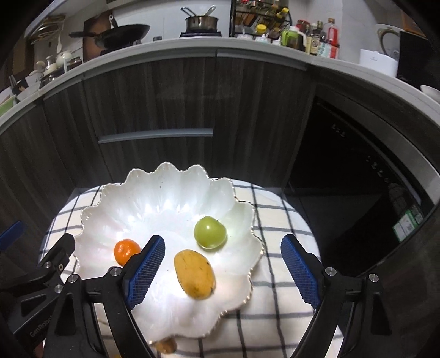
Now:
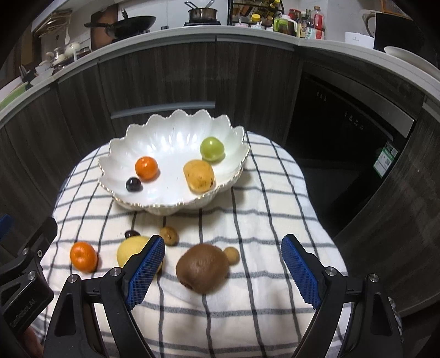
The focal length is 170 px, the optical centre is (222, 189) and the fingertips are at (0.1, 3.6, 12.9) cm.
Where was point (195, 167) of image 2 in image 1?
[189, 272]
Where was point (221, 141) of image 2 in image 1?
[221, 221]
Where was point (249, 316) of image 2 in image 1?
out of view
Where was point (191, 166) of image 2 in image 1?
[183, 268]
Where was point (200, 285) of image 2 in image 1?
out of view
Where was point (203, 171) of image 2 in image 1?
[200, 279]
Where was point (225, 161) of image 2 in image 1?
[227, 247]
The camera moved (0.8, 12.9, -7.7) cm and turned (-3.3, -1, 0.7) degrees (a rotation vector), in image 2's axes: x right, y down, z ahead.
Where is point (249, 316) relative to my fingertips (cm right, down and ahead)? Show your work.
In image 1: out of view, so can't triangulate
Estimated depth ≈ 16.4 cm
Right of the camera ≈ 3.3 cm
Down from the camera ≈ 15.6 cm
From the fingertips = (right, down, depth) - fingertips = (3.3, 15.6, 16.4) - (0.1, 3.6, 12.9) = (3.2, 12.0, 3.5) cm
Would closing now pinch that exact spot? no
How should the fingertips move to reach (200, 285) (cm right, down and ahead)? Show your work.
In image 1: out of view, so can't triangulate
Estimated depth ≈ 16.1 cm
Right of the camera ≈ -2.4 cm
Down from the camera ≈ 10.3 cm
From the fingertips = (right, down, depth) - fingertips = (-2.4, 10.3, 16.1) - (0.1, 3.6, 12.9) = (-2.5, 6.7, 3.2) cm
Would closing now pinch that exact spot? no
